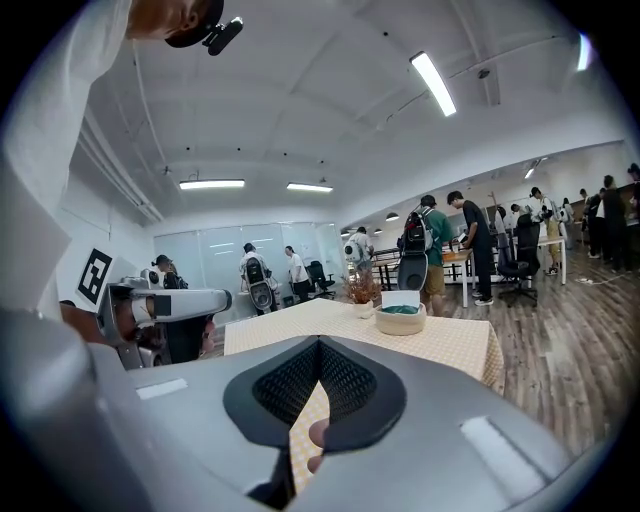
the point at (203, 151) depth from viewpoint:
2.1 metres.
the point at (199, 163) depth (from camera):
2.3 metres.
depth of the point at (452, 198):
1.8 metres.
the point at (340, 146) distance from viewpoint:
3.1 metres.
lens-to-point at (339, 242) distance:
5.0 metres.
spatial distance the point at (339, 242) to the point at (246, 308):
3.4 metres.
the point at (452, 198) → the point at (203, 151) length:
4.5 metres.
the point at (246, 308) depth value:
3.3 metres.
